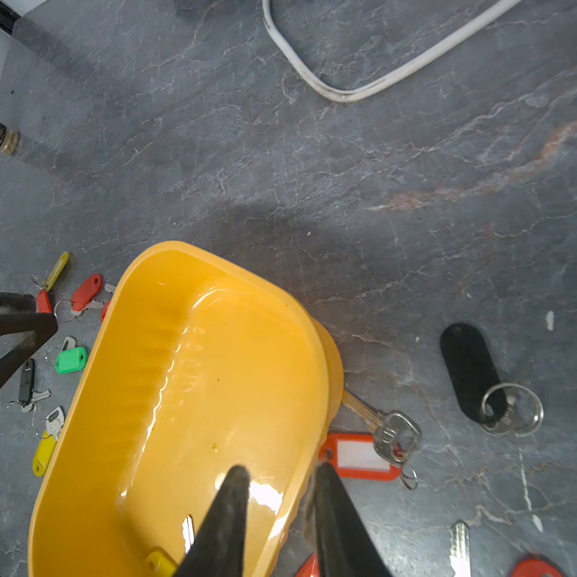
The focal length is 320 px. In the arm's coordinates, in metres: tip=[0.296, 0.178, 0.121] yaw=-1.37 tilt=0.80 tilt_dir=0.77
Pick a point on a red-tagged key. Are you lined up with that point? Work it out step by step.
Red-tagged key: pixel (89, 289)
Spot straight below the gripper: (373, 411)
Offset right in the image ≈ -0.290 m
Offset up in the image ≈ 0.090 m
Image right, in the arm's axes = (cos(yaw), sin(yaw)) = (cos(-1.37), sin(-1.37)) = (0.199, -0.980)
Image up, in the arm's axes = (-sin(yaw), cos(yaw)) = (0.980, 0.199)
Move = offset right × image right + offset up × image up = -0.290 × (0.199, -0.980) + 0.090 × (0.980, 0.199) = (0.030, 0.302) m
Target = tip + move = (0.296, 0.178) + (0.030, 0.302) = (0.326, 0.480) m
Distance to move = √(0.030² + 0.302²) = 0.303 m
Lined up (within 0.02 m)? 0.303 ≥ 0.02, so no
